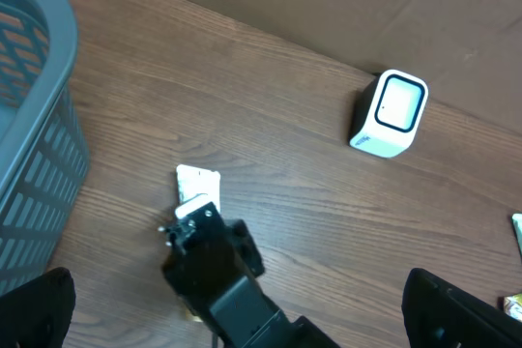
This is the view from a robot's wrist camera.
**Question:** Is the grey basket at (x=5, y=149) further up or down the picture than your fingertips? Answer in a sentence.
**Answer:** In the picture, the grey basket at (x=5, y=149) appears further up.

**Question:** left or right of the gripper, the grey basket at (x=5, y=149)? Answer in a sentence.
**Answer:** With the gripper as reference, the grey basket at (x=5, y=149) sits to the left.

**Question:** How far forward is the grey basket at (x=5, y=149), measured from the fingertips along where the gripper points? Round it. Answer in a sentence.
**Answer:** The approach-axis offset between the TCP and the grey basket at (x=5, y=149) is 11 centimeters.

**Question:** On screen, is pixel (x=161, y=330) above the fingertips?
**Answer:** No.

